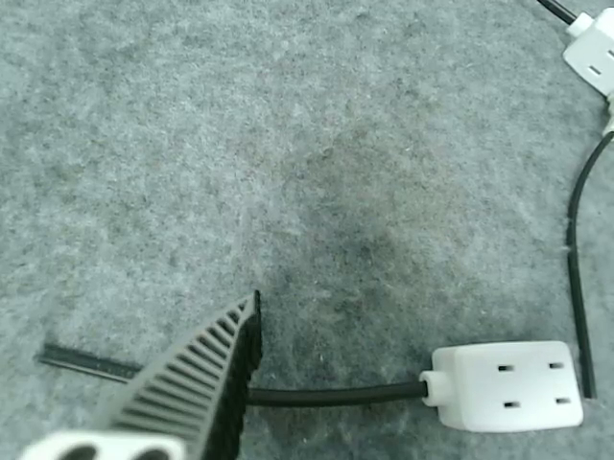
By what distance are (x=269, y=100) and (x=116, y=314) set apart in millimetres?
104

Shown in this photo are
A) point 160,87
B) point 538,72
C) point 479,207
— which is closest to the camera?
point 160,87

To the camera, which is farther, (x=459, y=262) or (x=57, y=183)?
(x=459, y=262)

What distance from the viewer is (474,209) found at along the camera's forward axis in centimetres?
19.4

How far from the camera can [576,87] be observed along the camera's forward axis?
0.778 ft

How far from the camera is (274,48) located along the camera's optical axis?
194mm

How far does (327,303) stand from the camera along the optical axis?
0.535 ft

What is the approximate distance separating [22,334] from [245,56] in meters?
0.136

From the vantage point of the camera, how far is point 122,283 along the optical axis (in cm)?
14.8

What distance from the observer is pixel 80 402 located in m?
0.134

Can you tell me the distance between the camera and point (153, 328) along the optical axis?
146 mm

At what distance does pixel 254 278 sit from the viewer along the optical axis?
0.523 ft

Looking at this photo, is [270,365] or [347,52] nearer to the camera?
[270,365]

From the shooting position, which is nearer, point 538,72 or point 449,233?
point 449,233

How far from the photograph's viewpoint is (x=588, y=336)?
188 mm

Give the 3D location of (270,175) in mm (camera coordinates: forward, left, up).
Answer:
(174, 14, 22)

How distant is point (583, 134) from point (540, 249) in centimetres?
7.7

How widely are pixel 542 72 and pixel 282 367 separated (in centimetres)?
20.8

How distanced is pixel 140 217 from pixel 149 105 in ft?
0.152

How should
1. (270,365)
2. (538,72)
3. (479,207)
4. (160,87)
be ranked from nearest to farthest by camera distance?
(270,365), (160,87), (479,207), (538,72)

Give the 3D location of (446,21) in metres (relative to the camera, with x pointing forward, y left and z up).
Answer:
(0.228, -0.074, 0.110)

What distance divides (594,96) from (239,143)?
0.200 meters

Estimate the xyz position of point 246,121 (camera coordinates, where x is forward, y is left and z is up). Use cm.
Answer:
(17.9, 2.4, 4.5)
